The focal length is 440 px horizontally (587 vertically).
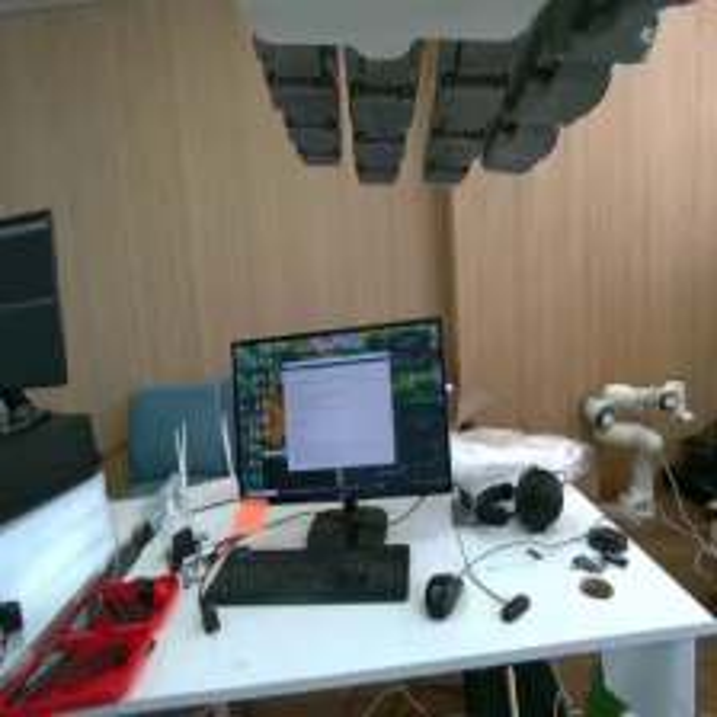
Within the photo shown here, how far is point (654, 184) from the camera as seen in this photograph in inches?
104.16

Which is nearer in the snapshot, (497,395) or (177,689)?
(177,689)

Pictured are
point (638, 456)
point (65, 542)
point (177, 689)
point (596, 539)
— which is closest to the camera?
point (177, 689)

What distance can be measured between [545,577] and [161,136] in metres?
2.759

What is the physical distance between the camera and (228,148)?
8.794ft

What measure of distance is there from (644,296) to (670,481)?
92.6 cm

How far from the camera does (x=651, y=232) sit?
2.670 metres

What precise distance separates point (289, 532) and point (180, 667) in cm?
39.8

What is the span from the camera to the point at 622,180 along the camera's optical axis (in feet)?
8.622

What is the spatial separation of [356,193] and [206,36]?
114.2 cm

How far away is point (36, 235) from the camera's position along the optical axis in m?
1.021

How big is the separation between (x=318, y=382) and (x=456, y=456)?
37.9cm

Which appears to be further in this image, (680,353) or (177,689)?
(680,353)

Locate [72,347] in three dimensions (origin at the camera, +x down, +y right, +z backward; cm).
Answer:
(-4.6, -185.7, -277.4)

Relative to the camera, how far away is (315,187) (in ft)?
8.872

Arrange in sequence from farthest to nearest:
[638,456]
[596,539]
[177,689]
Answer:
[638,456] > [596,539] > [177,689]

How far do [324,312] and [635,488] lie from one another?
6.644ft

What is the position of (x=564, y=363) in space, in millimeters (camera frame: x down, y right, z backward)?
(30, 1218, -2639)

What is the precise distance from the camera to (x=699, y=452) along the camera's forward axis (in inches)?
107.19

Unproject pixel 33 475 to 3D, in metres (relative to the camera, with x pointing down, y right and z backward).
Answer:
(0.215, -0.794, -1.048)

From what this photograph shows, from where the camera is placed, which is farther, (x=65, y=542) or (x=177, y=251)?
(x=177, y=251)

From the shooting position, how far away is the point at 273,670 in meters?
0.759

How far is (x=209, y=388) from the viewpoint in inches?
99.66
